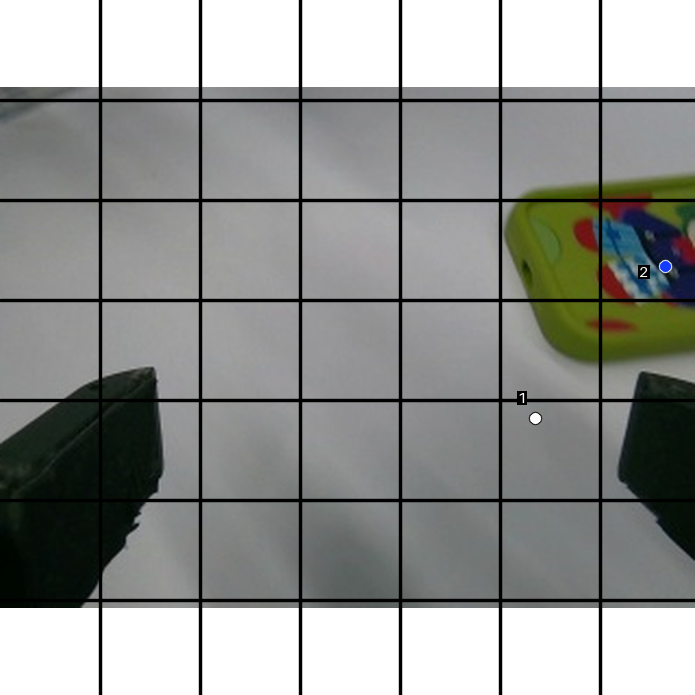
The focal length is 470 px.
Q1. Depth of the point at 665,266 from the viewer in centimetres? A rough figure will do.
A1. It's 17 cm away.

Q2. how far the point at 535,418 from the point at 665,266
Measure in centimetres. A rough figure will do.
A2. Straight line: 8 cm.

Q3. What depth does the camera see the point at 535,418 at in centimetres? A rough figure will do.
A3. Around 15 cm.

